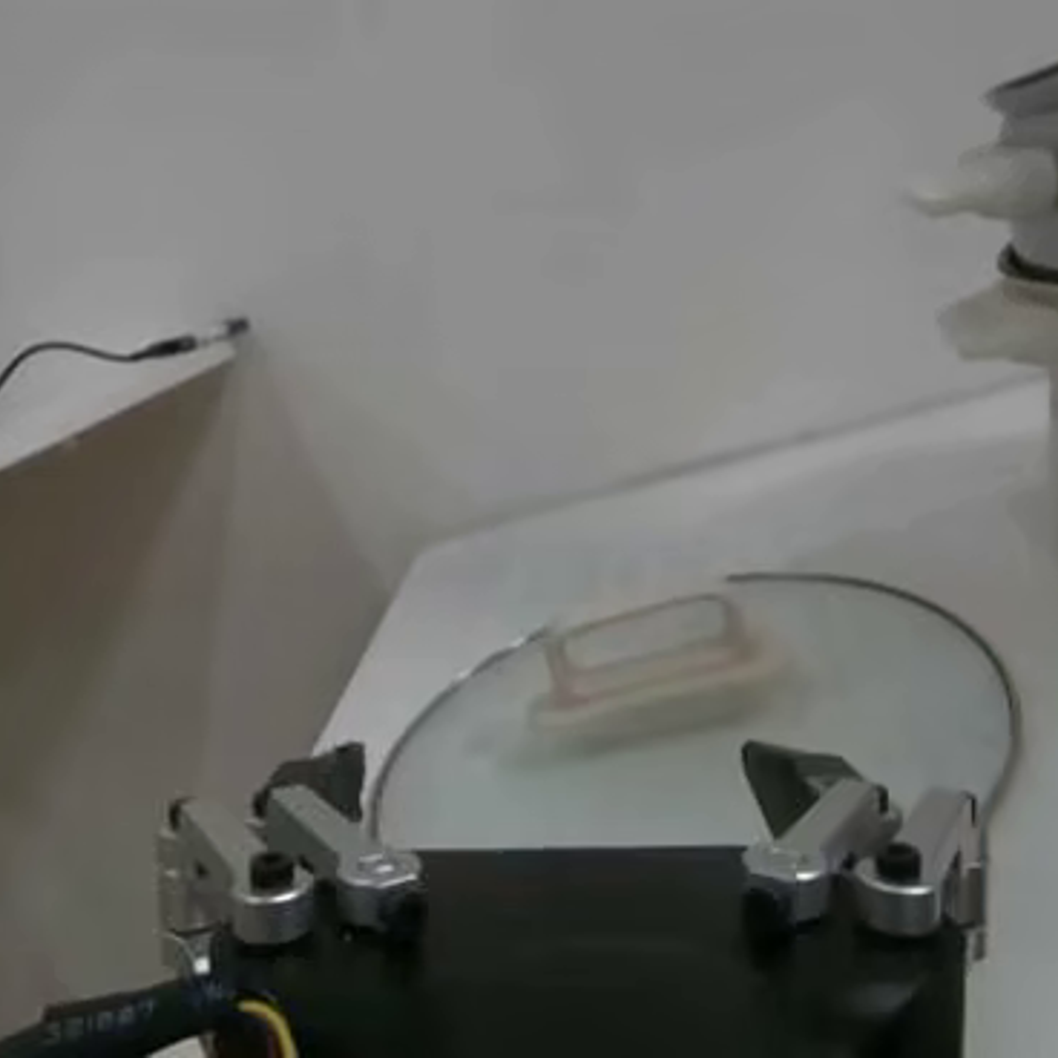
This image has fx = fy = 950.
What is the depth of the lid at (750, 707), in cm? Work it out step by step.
Actual span ≈ 28.6 cm
Edge pixels: (384, 770), (1002, 665)
Span in the image = √((1002 - 384)² + (770 - 665)²) = 627 px
Depth = focal length · actual span / span in the image = 950 · 28.6 / 627 = 43.3 cm
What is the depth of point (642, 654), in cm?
43.2
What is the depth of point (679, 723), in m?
0.431
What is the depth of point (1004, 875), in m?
0.296
